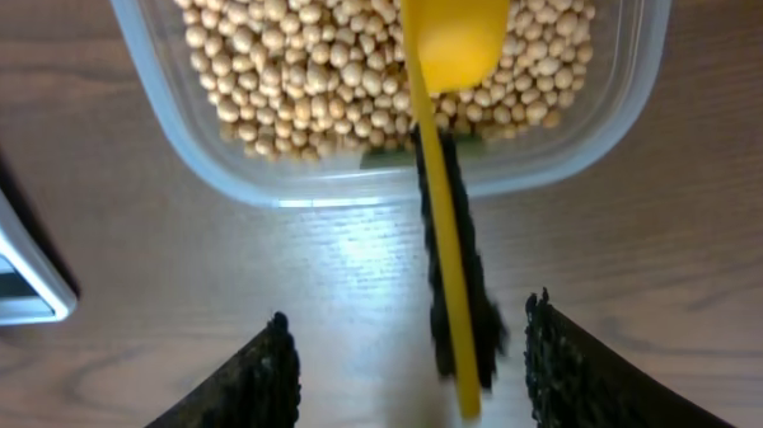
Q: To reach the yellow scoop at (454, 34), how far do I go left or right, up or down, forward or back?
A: The fingertips need to go 2 centimeters right, 6 centimeters up and 6 centimeters forward.
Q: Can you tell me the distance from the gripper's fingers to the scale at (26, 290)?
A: It's 28 centimeters.
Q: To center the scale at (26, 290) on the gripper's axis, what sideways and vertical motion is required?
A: The alignment correction needed for the scale at (26, 290) in the gripper's own frame is 23 centimeters left and 9 centimeters down.
